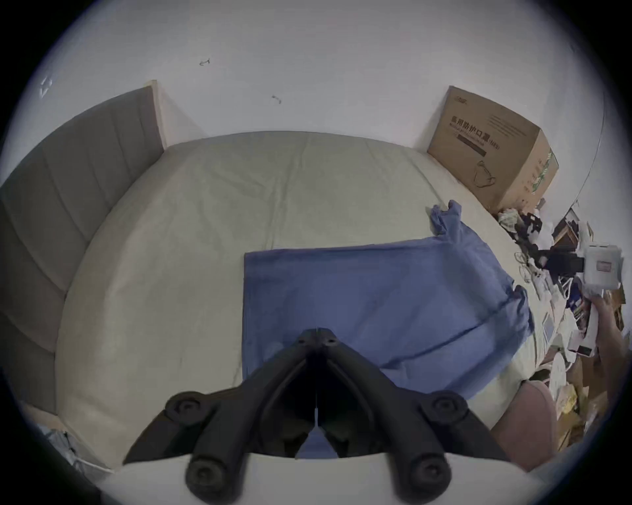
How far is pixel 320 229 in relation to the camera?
0.358 meters

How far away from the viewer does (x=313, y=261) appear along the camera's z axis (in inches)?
12.18

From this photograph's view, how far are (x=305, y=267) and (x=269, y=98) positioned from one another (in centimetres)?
82.2

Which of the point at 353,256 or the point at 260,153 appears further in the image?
the point at 260,153

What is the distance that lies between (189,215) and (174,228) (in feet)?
0.152

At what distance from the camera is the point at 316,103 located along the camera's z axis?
2.263ft

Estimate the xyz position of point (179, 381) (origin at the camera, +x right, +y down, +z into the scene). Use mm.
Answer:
(-179, 167, 163)

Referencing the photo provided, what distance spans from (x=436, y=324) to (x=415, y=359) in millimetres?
76

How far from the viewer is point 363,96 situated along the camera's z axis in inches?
26.70

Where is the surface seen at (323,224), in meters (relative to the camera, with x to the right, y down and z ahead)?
(0.015, -0.057, 0.369)

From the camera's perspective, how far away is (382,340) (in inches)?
9.38

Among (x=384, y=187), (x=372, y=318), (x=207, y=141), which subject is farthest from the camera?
(x=207, y=141)

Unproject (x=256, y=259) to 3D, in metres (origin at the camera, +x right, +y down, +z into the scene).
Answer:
(-0.098, 0.010, 0.299)

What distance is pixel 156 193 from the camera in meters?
0.395

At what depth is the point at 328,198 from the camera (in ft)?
1.409

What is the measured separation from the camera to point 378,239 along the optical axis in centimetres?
36.3

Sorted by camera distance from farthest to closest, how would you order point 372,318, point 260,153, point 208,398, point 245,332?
point 260,153 → point 372,318 → point 245,332 → point 208,398

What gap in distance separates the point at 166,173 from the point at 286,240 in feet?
1.777

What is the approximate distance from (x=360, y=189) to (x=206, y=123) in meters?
0.802

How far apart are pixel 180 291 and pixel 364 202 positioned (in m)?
0.429

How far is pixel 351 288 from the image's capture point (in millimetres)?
285

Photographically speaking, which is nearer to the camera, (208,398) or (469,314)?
(208,398)

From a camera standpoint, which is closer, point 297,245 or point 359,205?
point 297,245
